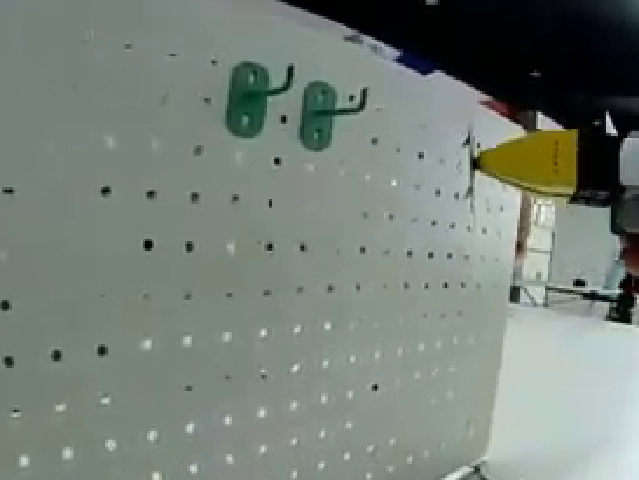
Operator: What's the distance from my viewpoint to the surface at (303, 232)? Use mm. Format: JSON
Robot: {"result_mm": 314}
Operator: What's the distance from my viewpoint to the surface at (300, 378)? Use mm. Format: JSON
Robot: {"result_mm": 321}
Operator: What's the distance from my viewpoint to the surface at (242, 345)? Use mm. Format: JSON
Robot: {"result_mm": 291}
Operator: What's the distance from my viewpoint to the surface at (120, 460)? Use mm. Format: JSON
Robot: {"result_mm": 240}
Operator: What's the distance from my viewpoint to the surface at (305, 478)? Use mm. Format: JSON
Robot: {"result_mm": 325}
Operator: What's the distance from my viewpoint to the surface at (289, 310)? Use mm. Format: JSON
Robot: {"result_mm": 312}
